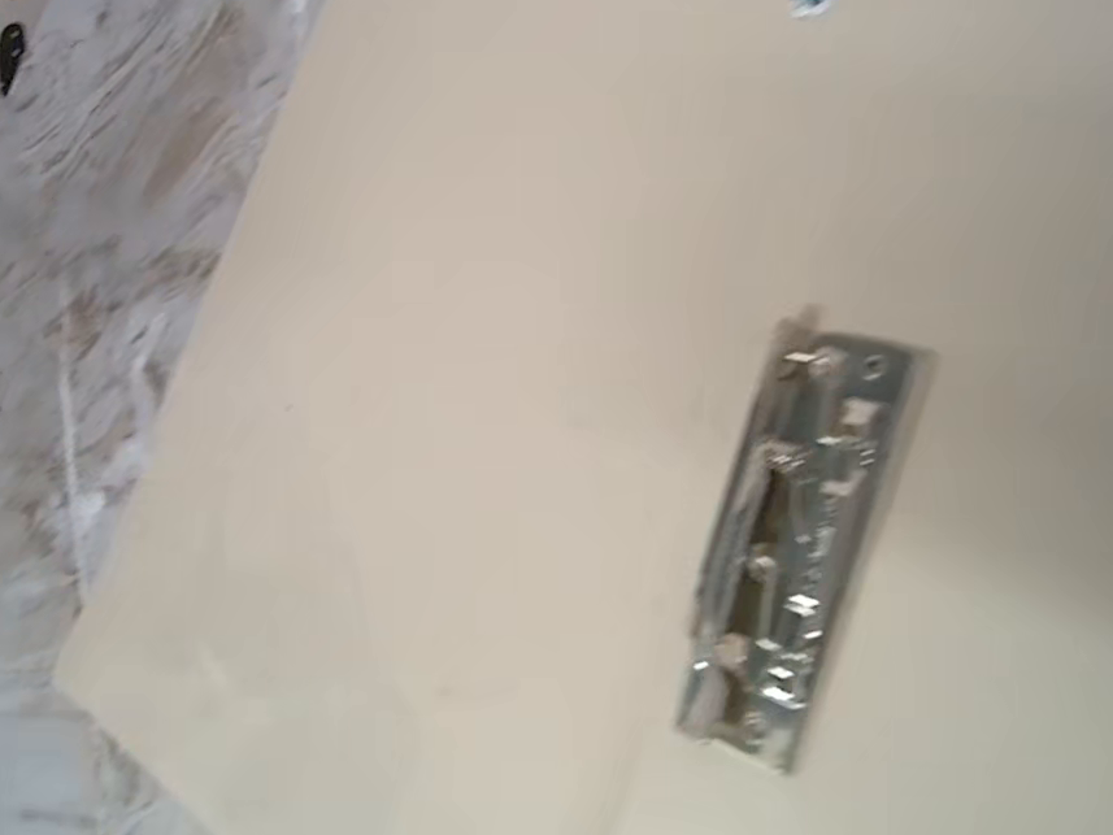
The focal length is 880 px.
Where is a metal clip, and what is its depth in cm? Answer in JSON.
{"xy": [831, 392], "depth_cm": 22.4}
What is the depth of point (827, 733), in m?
0.203
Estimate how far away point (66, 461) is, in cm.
40.6
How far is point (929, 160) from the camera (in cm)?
22.7
